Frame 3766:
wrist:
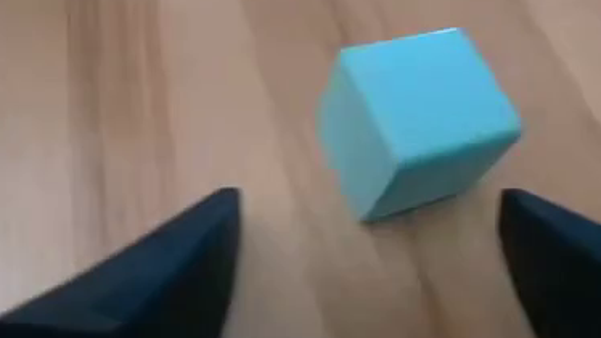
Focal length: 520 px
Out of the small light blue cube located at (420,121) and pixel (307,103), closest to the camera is the small light blue cube located at (420,121).
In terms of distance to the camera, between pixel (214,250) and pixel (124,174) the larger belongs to pixel (124,174).
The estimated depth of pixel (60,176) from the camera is 0.11 m.
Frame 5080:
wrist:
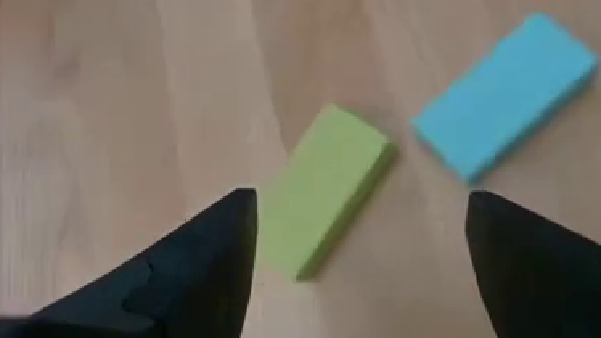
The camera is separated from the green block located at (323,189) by 0.19 m.
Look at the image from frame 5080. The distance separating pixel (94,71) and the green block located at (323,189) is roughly 0.14 m.
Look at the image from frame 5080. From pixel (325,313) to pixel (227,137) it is 0.08 m.
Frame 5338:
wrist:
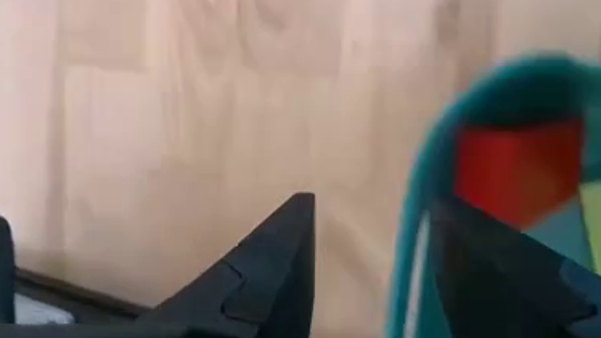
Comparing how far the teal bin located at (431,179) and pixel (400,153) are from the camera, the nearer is the teal bin located at (431,179).
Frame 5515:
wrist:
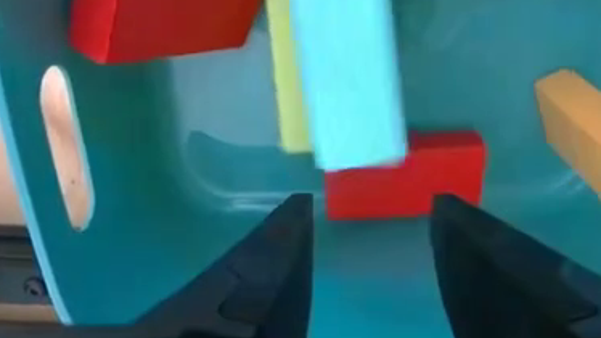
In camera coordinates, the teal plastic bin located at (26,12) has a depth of 0.12 m.
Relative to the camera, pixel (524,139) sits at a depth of 0.21 m.
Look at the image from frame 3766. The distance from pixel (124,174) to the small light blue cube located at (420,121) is 0.07 m.
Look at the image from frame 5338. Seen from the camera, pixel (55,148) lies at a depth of 0.27 m.
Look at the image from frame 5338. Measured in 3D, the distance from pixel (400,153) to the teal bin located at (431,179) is 0.07 m.
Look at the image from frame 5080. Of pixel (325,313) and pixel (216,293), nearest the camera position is pixel (216,293).
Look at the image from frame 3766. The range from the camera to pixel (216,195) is 0.10 m.
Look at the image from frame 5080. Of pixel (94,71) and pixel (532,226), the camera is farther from pixel (94,71).
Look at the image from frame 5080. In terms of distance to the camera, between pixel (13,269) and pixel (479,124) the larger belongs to pixel (13,269).
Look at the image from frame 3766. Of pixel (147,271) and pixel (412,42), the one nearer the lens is pixel (147,271).
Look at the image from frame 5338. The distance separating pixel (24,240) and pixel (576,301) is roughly 0.29 m.
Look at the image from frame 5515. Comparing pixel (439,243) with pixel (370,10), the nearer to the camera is pixel (439,243).
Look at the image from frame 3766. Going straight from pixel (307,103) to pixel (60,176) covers 0.06 m.
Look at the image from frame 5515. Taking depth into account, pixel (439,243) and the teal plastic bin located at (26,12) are 0.10 m apart.
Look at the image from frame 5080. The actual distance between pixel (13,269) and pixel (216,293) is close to 0.20 m.
